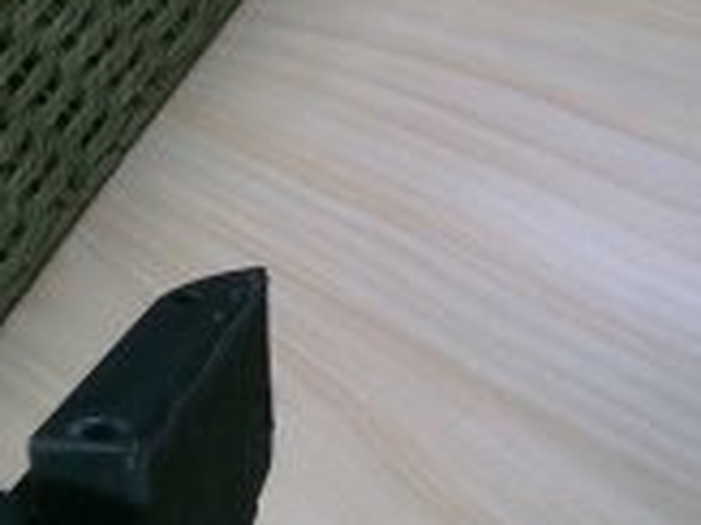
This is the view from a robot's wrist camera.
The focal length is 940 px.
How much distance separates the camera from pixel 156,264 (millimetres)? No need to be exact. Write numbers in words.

Three hundred eleven millimetres

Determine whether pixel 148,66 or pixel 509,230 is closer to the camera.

Pixel 509,230

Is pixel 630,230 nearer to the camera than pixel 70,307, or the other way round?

Pixel 630,230

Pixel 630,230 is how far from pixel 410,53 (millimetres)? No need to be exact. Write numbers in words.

One hundred four millimetres

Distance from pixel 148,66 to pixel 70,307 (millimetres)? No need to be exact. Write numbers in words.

Eighty-eight millimetres

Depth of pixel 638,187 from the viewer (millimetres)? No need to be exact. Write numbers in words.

Two hundred thirty-seven millimetres

